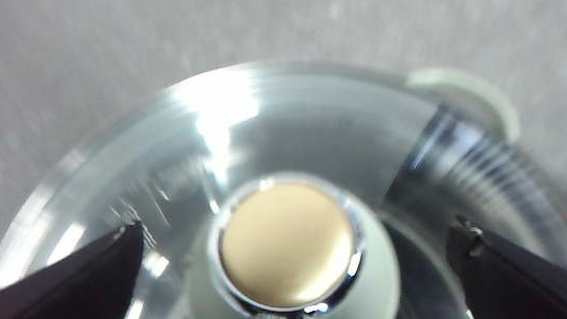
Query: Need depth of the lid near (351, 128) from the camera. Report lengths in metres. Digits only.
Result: 0.247
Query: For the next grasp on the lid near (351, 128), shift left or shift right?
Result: right
